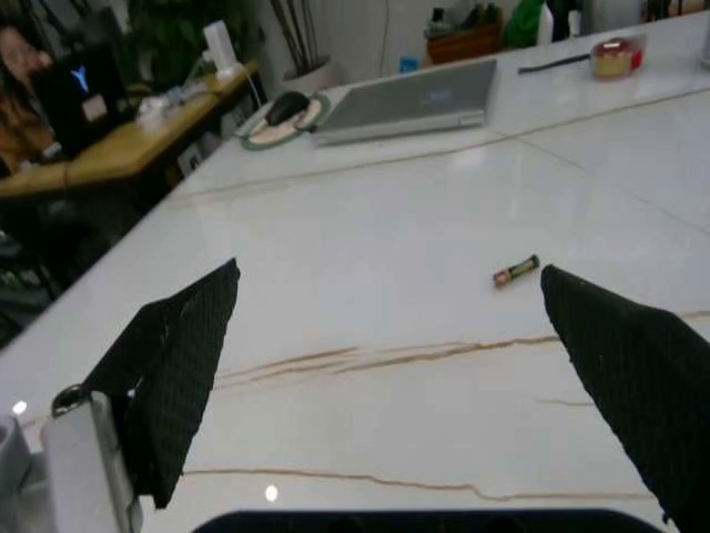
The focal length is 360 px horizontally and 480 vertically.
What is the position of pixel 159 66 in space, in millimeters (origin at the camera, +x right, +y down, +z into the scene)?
(-1250, -1002, 2315)

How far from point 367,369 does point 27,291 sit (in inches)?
118.28

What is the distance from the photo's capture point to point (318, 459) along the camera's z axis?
279 millimetres

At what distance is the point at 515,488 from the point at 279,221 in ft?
1.34

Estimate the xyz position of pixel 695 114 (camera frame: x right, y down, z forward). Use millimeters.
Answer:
(393, -133, 402)

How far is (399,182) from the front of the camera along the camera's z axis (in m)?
0.50

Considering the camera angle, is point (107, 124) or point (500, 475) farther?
point (107, 124)

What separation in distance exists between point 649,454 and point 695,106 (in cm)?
50.5

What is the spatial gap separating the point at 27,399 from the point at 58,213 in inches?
71.92

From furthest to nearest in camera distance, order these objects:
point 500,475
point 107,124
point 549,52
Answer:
point 107,124
point 549,52
point 500,475

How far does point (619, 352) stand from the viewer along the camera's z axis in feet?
0.28

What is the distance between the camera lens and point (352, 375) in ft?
1.05

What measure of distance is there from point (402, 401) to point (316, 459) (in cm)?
7.6

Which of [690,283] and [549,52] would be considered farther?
[549,52]

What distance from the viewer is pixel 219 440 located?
31.9cm

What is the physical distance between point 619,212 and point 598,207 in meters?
0.02

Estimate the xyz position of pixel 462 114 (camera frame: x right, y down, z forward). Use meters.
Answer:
(0.168, -0.176, 0.537)

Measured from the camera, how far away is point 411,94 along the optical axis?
655 mm

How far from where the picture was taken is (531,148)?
0.46 meters

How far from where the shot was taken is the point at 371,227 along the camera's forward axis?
45.7cm

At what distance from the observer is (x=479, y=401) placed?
26.9 centimetres

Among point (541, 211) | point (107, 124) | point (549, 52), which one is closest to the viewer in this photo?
point (541, 211)

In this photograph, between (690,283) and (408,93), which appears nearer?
(690,283)
